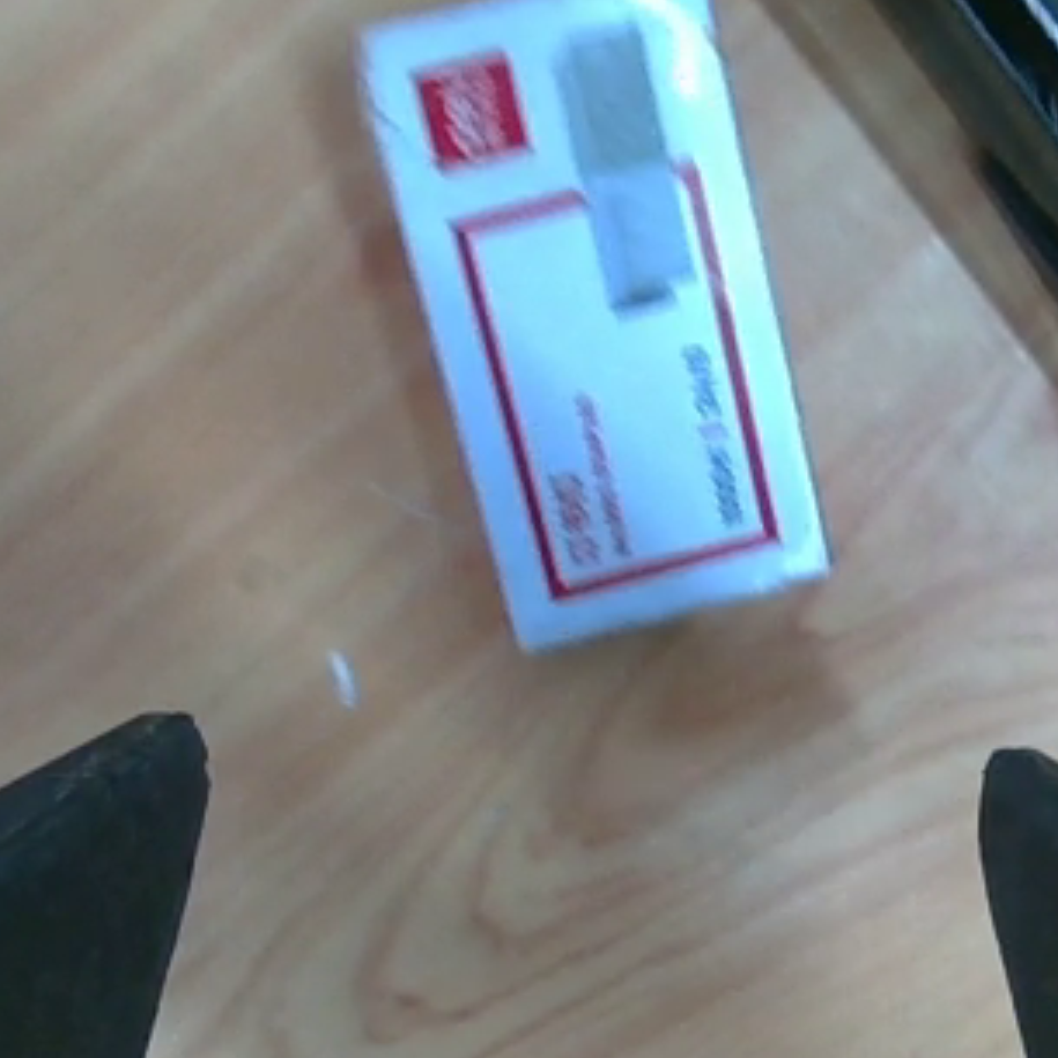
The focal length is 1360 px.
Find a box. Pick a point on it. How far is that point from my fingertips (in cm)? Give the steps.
Where the fingertips would meet: pixel (583, 760), depth ~ 14.9 cm
Box: pixel (556, 130), depth ~ 14.0 cm
Forward = object depth - fingertip depth = 14.0 - 14.9 = -0.9 cm
Right of the fingertips ~ -0.3 cm
Down from the fingertips ~ -6.6 cm
Distance = sqrt(forward**2 + right**2 + down**2) = sqrt((-0.9)**2 + (-0.3)**2 + (-6.6)**2) = 6.7 cm
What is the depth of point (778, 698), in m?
0.174
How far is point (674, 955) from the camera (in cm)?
18.1
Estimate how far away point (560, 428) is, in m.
0.149
